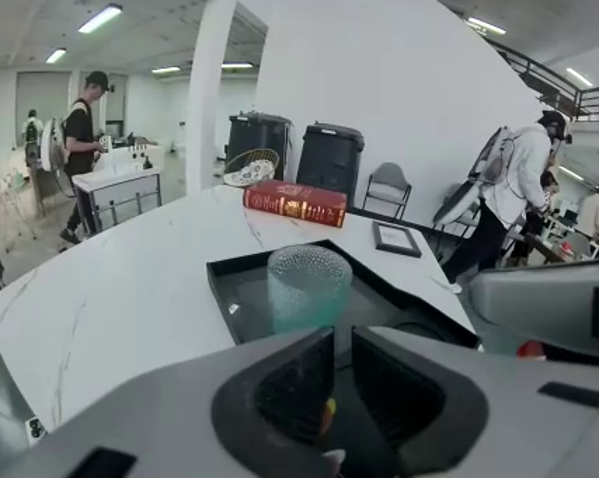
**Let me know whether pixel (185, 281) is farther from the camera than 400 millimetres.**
nope

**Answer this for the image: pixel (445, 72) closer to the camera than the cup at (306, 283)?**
nope

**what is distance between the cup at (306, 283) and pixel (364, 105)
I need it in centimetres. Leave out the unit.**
260.7

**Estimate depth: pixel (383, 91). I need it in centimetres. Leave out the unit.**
197.9

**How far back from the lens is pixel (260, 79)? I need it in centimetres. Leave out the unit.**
239.0

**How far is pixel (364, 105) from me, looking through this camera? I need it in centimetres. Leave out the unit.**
211.6

